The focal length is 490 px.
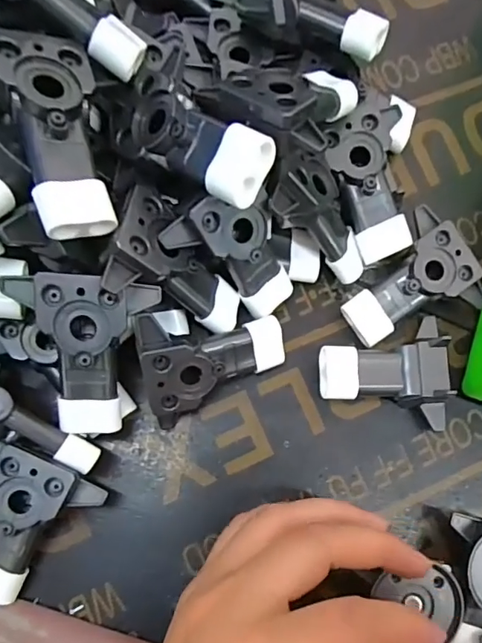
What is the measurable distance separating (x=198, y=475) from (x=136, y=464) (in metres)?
0.030

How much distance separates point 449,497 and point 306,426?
84 millimetres

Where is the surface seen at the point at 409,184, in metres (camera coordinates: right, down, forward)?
(0.094, -0.070, 0.285)

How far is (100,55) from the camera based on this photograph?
8.33 inches

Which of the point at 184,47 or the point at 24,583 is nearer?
the point at 24,583

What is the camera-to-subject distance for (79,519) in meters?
0.220

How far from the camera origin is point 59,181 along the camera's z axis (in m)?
0.191

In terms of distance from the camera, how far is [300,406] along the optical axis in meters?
0.241

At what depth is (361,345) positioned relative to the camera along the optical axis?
25.1cm

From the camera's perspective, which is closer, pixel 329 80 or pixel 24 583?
pixel 24 583

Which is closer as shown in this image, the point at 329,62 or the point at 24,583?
the point at 24,583

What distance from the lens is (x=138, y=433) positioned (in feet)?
0.763

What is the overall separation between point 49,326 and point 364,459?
15.7 centimetres

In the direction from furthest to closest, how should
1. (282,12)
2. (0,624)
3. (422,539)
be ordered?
(282,12) → (422,539) → (0,624)

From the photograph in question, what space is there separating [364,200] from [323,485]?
0.140 meters

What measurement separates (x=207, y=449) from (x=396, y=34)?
25.8 cm

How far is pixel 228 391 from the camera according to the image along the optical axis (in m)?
0.242

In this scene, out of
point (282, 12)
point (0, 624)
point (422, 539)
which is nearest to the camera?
point (0, 624)

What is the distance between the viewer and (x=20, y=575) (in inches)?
7.89

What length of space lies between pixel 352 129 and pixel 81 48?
116 mm

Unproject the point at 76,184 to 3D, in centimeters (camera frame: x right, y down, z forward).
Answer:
(-5.7, -4.5, 19.4)

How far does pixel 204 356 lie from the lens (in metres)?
0.219

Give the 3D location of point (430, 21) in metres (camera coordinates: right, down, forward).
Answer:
(0.112, -0.166, 0.321)
